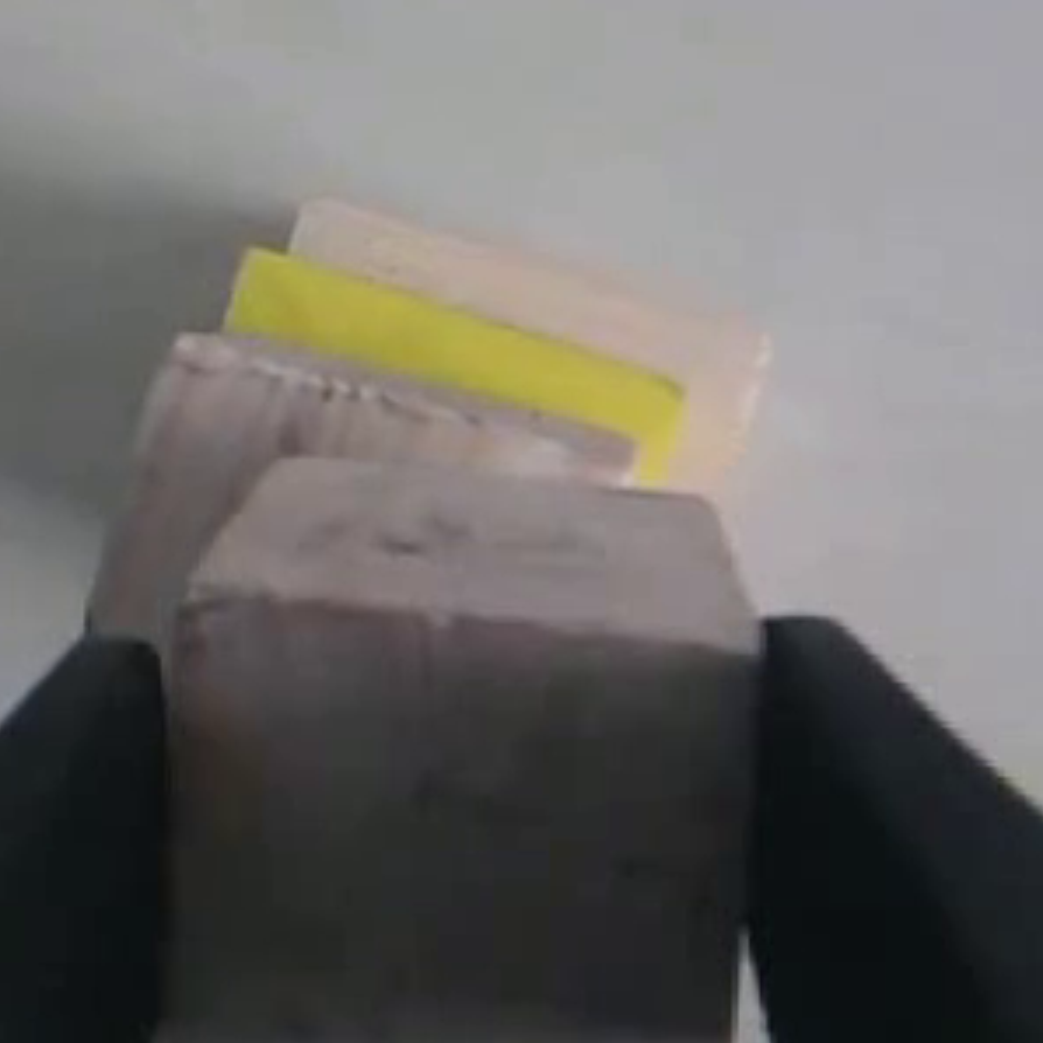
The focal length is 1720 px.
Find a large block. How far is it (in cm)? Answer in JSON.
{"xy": [463, 698], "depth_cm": 10.7}
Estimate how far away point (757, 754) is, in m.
0.107
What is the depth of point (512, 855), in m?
0.087
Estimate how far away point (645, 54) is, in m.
0.355
